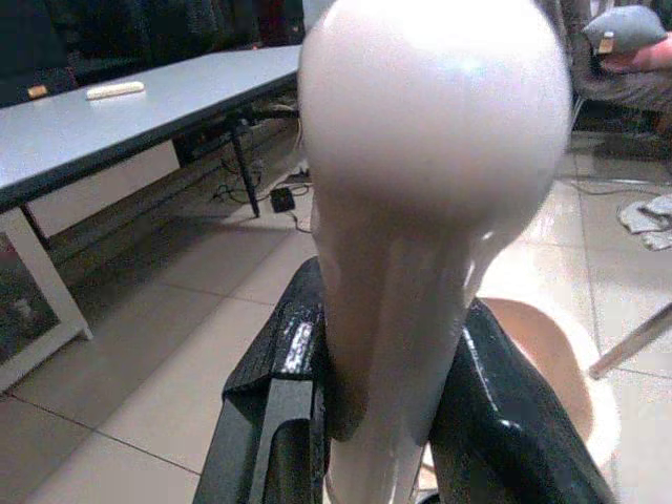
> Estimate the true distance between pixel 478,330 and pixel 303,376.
2.7 centimetres.
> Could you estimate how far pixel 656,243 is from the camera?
121.5 centimetres.
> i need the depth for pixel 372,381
6.3 centimetres.
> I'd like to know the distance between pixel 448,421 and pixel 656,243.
144.9 centimetres.
